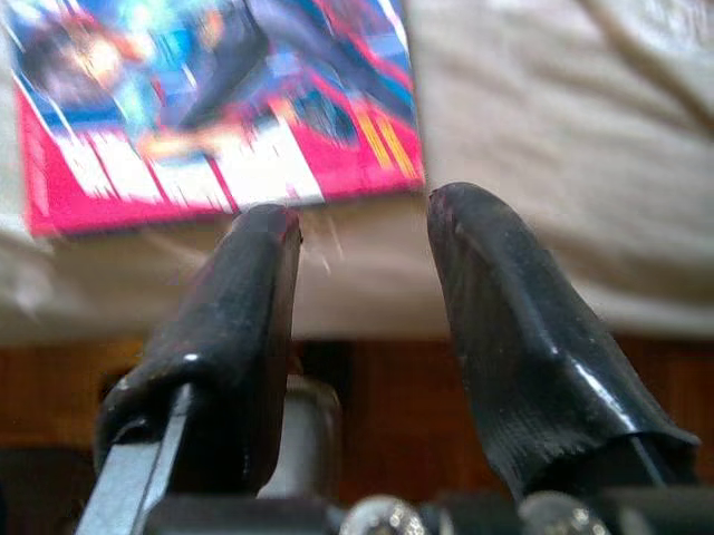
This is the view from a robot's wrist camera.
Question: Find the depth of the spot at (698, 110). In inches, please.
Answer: 8.6

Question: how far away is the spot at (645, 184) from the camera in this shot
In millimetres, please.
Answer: 225

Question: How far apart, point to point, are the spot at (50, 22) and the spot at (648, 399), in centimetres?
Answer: 31.7

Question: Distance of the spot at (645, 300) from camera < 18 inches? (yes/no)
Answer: Yes.

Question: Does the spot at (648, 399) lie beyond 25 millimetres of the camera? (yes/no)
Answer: Yes.

